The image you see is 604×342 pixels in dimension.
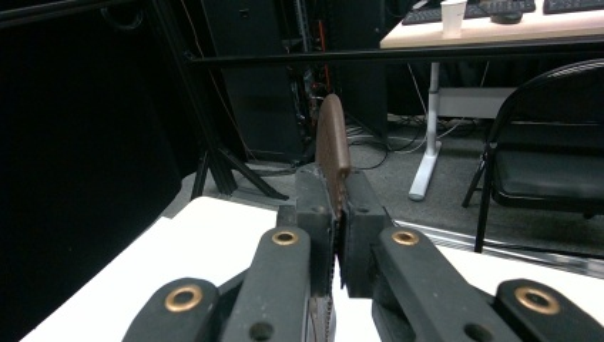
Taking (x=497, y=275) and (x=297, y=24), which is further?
(x=297, y=24)

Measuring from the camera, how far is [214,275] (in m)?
0.468

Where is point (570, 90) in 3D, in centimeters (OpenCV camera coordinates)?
(53.7, -16.1, 61.1)

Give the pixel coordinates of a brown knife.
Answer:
(331, 146)

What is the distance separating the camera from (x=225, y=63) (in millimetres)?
1219

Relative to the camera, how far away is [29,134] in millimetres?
984

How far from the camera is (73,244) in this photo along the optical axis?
115.3 cm

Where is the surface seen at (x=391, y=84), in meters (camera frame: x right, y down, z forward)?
(0.557, -0.534, 1.905)

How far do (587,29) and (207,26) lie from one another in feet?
4.208

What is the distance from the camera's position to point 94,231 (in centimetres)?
122.8

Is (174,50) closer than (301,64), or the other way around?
(301,64)

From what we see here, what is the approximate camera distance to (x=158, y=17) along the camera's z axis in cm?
117.9

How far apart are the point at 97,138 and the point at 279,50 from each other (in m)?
0.851

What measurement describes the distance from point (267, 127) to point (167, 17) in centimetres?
70.3

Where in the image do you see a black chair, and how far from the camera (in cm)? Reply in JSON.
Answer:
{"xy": [547, 167], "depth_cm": 84.1}

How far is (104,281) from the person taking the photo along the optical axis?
493 millimetres

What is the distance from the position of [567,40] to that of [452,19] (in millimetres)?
327

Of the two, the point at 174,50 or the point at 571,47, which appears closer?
the point at 571,47

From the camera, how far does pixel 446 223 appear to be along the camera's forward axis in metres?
1.300
